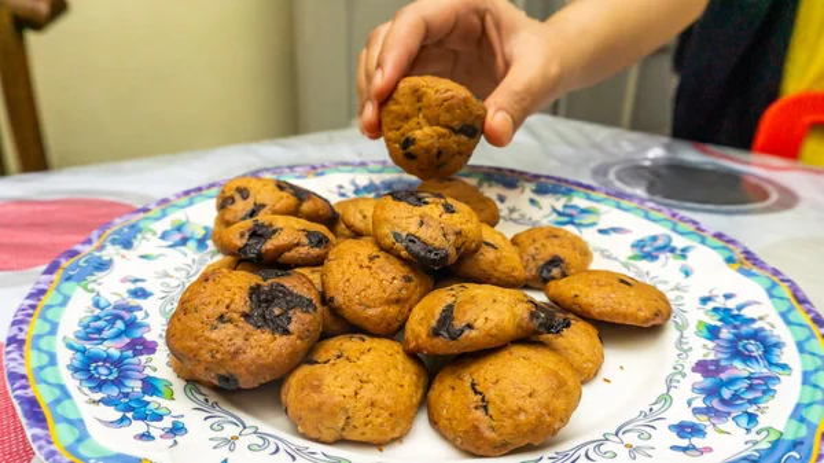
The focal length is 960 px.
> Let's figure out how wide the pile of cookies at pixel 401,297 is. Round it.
About 7 inches, judging by the image.
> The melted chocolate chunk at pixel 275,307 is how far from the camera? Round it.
About 13 inches from the camera.
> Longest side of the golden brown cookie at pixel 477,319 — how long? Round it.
Probably 2 inches.
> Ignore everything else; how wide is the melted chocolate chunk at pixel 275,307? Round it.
That'd be about 1 inch.
